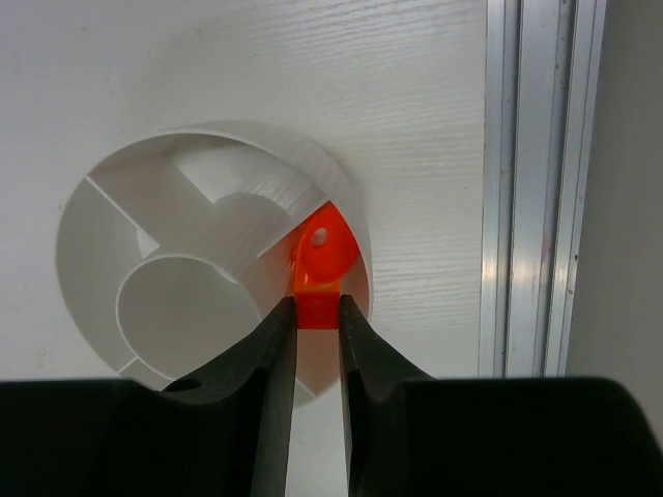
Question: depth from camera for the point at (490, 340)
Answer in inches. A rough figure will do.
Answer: 12 inches

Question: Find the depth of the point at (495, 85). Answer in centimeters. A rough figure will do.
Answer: 24 centimeters

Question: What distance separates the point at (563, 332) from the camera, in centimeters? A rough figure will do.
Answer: 31 centimeters

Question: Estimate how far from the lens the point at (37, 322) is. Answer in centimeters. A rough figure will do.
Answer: 32 centimeters

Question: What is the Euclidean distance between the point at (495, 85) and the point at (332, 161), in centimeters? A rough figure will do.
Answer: 11 centimeters

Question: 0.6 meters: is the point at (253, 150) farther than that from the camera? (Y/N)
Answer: N

